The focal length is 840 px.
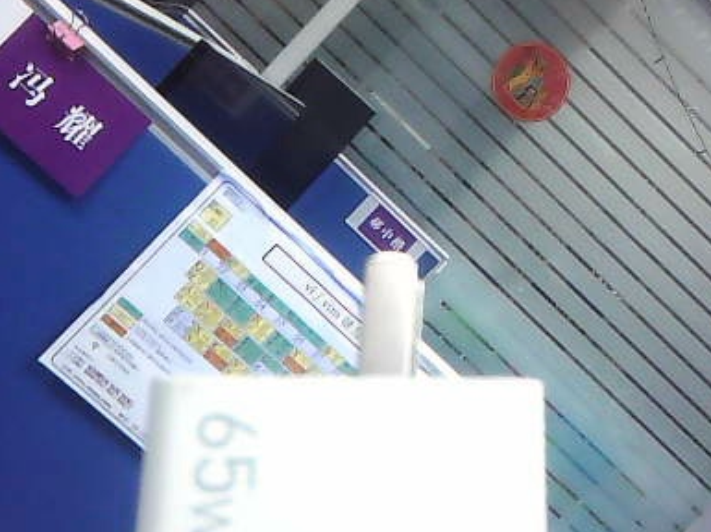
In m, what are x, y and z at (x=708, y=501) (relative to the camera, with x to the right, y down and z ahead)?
(0.797, 0.533, 1.851)

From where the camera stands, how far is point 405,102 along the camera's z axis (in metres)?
1.85

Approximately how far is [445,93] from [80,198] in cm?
128.8

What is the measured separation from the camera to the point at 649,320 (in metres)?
1.83

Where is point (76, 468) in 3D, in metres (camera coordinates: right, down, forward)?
(-0.219, 0.160, 0.690)

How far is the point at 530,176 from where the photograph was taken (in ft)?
6.02

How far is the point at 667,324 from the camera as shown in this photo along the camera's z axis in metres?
1.83

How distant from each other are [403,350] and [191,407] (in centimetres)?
3.1

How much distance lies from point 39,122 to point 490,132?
131.0cm

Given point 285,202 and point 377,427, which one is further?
point 285,202

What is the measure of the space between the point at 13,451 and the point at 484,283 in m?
1.30

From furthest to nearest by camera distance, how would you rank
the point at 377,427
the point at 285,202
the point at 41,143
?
the point at 285,202, the point at 41,143, the point at 377,427

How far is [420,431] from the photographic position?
8.7 cm

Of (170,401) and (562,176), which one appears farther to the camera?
(562,176)

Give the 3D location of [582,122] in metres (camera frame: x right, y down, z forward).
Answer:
(0.502, -0.317, 1.816)

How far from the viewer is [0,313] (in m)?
0.68

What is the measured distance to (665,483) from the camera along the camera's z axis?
73.06 inches

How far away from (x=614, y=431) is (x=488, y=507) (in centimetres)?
189.6

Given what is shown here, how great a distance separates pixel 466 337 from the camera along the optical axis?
1.88 metres

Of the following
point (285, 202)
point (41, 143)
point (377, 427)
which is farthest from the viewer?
point (285, 202)

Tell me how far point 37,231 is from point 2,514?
0.23m

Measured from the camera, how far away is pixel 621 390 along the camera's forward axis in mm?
1851
